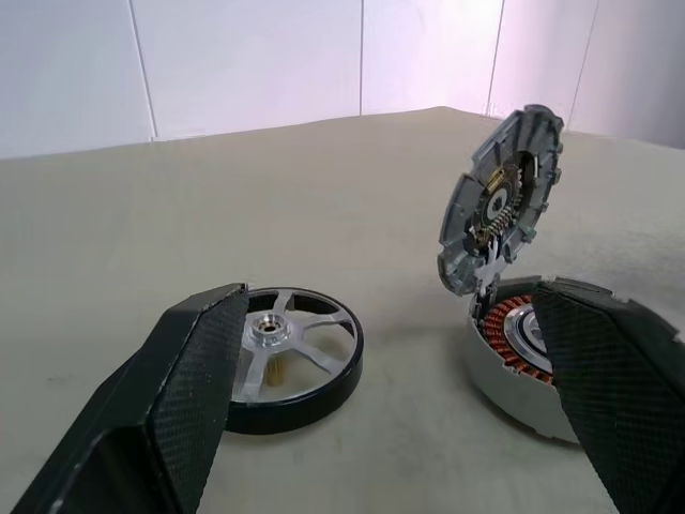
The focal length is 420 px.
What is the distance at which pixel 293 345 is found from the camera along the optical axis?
202 mm

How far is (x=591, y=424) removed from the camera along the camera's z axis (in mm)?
79

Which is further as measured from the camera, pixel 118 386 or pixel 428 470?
pixel 428 470

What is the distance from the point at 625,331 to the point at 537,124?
115mm

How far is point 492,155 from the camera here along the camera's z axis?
15.9cm

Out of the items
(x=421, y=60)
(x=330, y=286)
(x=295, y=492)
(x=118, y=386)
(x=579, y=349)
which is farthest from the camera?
(x=421, y=60)

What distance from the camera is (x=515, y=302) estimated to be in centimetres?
22.8

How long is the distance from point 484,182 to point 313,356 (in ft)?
0.356

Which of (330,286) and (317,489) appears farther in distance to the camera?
(330,286)

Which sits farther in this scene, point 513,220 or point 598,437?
point 513,220

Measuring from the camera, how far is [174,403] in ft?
0.208

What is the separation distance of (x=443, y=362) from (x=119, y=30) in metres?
0.657

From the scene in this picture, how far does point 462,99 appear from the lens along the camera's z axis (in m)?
0.941

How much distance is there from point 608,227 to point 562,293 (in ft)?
1.131

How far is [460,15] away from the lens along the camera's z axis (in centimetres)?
86.2

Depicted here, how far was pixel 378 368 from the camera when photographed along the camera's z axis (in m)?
0.220

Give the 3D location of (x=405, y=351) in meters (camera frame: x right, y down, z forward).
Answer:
(0.031, 0.050, 0.230)

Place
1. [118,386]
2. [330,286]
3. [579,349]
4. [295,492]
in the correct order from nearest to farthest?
[118,386]
[579,349]
[295,492]
[330,286]

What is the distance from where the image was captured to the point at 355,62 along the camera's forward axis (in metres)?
0.809

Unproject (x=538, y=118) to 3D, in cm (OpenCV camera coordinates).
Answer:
(7.2, -5.4, 16.0)

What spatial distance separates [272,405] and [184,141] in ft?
2.078

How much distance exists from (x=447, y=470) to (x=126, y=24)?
702mm

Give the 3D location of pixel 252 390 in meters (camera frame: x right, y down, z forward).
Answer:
(-0.041, 0.056, 0.179)
